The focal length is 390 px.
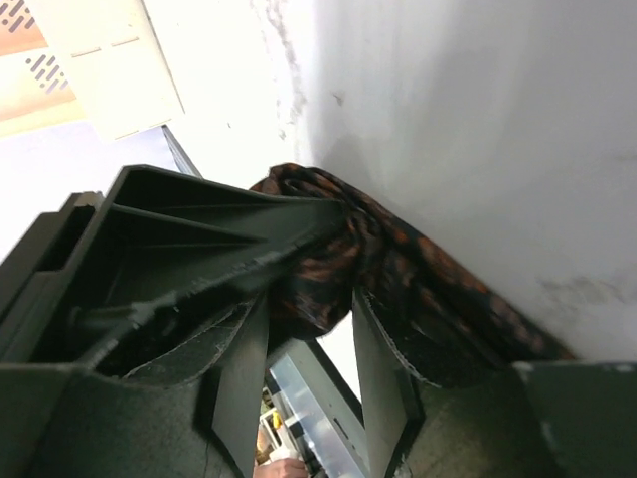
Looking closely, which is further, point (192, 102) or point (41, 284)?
point (192, 102)

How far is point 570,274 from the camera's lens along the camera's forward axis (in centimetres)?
8.1

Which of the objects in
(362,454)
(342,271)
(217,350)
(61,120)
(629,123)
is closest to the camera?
(629,123)

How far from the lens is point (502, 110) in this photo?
0.078 m

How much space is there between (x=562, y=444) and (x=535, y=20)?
6.5cm

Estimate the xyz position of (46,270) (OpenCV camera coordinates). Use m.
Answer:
(-0.077, 0.009, 0.110)

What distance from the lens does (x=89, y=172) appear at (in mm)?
690

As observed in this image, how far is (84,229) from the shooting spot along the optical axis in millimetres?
132

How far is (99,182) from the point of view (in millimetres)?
710

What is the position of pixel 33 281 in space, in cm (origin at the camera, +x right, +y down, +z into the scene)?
(-7.4, 1.1, 10.0)

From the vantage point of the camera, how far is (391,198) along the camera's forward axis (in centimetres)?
12.9

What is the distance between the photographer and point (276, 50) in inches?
6.14

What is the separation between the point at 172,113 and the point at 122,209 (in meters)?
0.335

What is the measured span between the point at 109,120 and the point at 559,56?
1.363 feet

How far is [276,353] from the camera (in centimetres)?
15.0

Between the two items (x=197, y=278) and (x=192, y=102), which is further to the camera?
(x=192, y=102)

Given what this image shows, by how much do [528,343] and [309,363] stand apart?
320 mm

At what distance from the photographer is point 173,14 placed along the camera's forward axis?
0.277 meters

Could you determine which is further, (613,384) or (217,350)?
(217,350)

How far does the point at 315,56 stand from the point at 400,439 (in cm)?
11.6

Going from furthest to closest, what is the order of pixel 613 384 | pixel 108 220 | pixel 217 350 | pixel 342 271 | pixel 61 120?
pixel 61 120
pixel 342 271
pixel 108 220
pixel 217 350
pixel 613 384

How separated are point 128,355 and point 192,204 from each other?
0.066 metres

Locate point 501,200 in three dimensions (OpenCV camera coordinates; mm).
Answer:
(41, -9, 88)
